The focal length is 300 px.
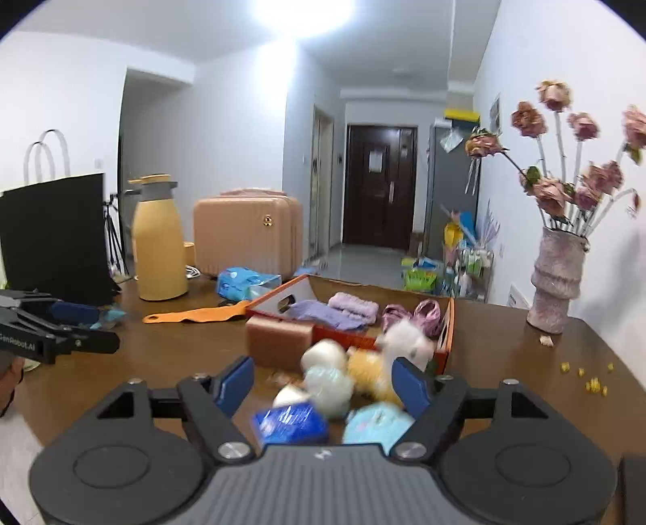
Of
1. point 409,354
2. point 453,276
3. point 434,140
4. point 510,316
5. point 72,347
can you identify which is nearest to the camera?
point 72,347

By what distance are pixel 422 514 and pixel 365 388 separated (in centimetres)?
33.5

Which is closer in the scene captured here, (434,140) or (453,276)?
(453,276)

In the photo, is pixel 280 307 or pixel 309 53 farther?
pixel 309 53

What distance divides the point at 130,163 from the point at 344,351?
457.0cm

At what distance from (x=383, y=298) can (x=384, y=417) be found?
0.342 meters

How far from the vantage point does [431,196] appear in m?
2.868

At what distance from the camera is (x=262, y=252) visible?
2.457 ft

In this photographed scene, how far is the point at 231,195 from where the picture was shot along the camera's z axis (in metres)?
0.783

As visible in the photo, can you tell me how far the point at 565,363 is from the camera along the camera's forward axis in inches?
16.52

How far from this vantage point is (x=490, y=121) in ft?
6.255

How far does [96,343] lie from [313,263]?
11.839ft

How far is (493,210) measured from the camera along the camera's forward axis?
6.653ft

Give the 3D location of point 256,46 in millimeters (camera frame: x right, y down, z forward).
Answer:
(-750, -2701, 2420)

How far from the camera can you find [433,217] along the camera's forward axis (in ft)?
9.579

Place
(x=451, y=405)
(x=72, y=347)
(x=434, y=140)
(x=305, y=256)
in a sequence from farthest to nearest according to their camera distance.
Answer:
(x=305, y=256)
(x=434, y=140)
(x=72, y=347)
(x=451, y=405)

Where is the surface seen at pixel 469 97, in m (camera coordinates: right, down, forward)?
(1.772, -2.373, 2.789)

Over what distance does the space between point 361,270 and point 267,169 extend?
164.0 centimetres

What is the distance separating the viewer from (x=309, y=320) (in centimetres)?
54.7

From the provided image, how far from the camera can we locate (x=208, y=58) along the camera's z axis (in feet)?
8.537

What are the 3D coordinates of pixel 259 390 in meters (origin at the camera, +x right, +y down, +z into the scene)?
(-0.088, 0.135, 0.389)

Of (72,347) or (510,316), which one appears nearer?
(72,347)

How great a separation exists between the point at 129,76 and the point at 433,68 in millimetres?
3562
